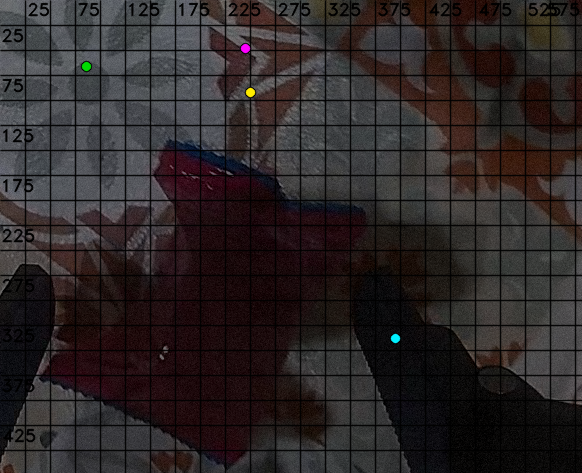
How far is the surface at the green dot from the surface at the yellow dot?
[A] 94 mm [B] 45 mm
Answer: [B]
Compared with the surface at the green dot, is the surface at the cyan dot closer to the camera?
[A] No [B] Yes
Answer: [B]
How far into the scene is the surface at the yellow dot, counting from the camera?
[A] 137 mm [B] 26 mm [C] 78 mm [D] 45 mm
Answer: [A]
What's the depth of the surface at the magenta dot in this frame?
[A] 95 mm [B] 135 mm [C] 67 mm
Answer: [B]
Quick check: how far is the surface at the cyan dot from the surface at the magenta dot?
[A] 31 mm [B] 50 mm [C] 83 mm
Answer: [C]
